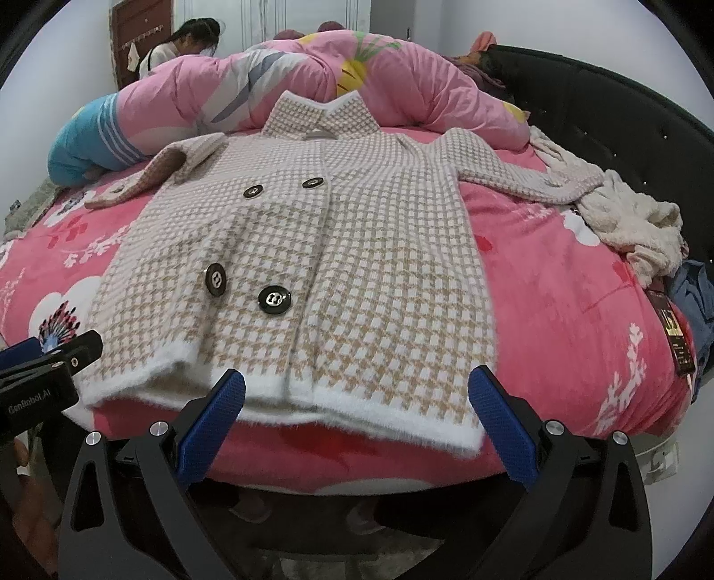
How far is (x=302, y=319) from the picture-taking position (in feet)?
0.681

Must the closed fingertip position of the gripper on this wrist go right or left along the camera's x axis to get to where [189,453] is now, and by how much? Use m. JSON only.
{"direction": "left", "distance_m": 0.049}

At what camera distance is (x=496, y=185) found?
0.371 meters

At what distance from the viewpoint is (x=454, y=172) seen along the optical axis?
34.0 centimetres

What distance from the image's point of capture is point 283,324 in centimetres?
20.2

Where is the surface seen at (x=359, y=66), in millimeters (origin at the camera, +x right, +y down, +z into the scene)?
(14, -547, 488)

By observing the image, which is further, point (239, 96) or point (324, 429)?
point (239, 96)

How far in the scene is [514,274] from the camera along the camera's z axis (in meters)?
0.262

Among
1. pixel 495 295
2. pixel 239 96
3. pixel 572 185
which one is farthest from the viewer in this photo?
pixel 239 96

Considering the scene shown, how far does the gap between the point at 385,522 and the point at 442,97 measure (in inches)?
36.52

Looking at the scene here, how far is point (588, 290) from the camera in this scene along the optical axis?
9.69 inches

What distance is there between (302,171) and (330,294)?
8.87 inches

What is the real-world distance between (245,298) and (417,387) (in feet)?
0.484

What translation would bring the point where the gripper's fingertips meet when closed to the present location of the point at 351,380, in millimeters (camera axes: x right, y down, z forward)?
(-3, 19, 47)

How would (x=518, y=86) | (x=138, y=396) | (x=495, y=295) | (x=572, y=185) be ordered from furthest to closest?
(x=518, y=86)
(x=572, y=185)
(x=495, y=295)
(x=138, y=396)

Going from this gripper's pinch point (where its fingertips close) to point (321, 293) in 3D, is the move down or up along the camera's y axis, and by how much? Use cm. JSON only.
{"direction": "up", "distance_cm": 3.9}

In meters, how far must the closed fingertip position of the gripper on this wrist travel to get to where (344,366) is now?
0.055

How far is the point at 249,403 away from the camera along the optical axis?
6.62 inches

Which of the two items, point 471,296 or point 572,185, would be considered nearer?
point 471,296

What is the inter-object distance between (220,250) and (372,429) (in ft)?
0.612

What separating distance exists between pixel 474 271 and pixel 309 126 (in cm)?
44.9

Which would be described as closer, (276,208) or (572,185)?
(276,208)

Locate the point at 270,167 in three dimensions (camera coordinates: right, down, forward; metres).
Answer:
(-0.132, -0.203, 0.387)

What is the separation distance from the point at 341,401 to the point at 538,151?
79.1 cm

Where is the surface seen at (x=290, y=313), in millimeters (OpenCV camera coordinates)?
(-49, 13, 211)

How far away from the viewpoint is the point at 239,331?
19.2cm

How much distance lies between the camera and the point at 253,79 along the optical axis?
0.476 meters
